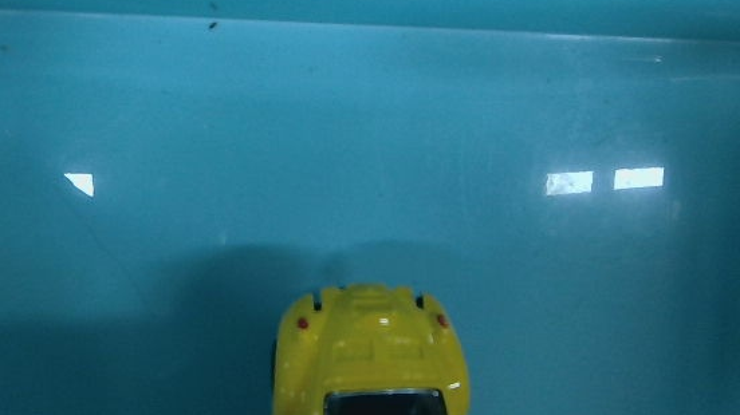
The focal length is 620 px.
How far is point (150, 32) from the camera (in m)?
0.178
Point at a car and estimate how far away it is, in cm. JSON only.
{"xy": [372, 384], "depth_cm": 12.5}
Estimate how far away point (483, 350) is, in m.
0.190
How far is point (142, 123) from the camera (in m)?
0.179
